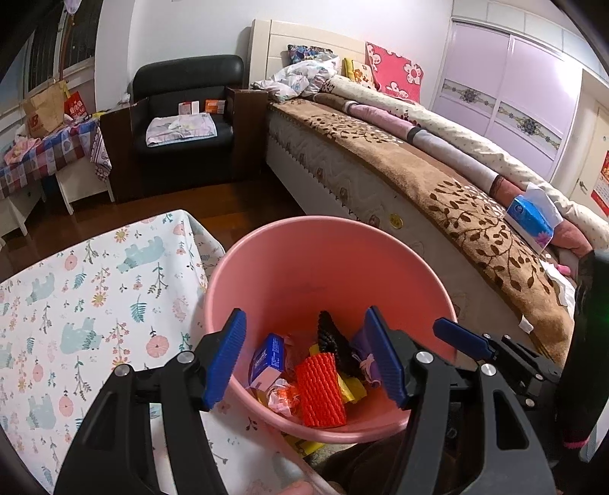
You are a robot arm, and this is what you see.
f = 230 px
Of the two, the spot at [413, 235] and the spot at [194, 107], which one is farther back?
[1] the spot at [413, 235]
[2] the spot at [194, 107]
2
Of the two, the spot at [167, 206] and the spot at [384, 88], which one is farther back?
[1] the spot at [384, 88]
[2] the spot at [167, 206]
1
Of the two, the spot at [195, 66] and the spot at [109, 182], which one is farther back?
[1] the spot at [195, 66]
[2] the spot at [109, 182]
1
What is the depth value of the spot at [228, 101]?
[1] 44.3 inches
[2] 23.5 inches
[3] 83.6 inches
[4] 157.7 inches
1
Any idea how far the spot at [228, 101] is from the spot at [167, 206]?
[1] 131.7 inches
[2] 27.9 inches
[3] 60.6 inches
2
